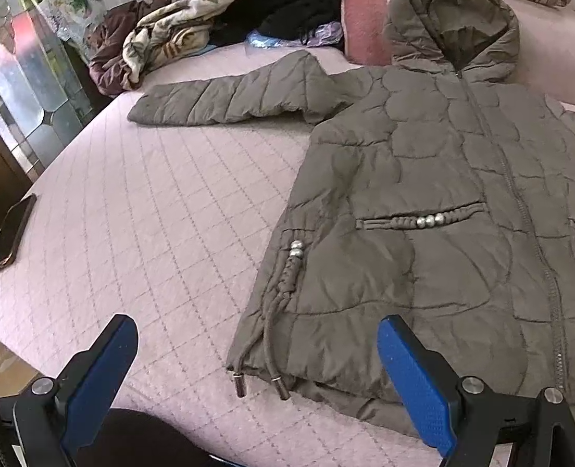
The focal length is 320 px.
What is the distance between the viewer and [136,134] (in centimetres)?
51.9

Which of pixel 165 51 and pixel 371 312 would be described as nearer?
pixel 371 312

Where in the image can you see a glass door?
(0, 51)

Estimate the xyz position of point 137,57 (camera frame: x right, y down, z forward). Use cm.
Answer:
(-35.0, -42.5, 62.3)

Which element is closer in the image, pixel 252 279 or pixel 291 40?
pixel 252 279

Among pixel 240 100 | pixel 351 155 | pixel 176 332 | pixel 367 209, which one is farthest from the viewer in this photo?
pixel 240 100

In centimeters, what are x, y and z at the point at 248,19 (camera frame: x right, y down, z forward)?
(-9.4, -57.6, 71.9)

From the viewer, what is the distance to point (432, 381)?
0.073 meters

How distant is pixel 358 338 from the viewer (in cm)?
20.5

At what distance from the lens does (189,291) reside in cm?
28.9

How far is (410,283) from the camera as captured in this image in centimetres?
24.2

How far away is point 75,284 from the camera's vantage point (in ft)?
1.006

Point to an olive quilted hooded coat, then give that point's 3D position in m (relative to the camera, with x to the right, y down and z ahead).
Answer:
(457, 213), at (0.164, -0.019, 0.277)

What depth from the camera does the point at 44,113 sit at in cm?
74.9

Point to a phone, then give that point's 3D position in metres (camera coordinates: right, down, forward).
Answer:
[11,233], at (-0.441, 0.002, 0.373)

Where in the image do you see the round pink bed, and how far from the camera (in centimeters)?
[154,218], 36.1 centimeters

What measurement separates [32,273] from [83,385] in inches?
15.33

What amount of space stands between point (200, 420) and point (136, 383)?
0.225 ft

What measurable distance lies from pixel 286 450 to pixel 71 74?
1.184 meters

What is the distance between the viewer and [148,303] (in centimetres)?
28.4

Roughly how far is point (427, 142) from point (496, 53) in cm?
37.4
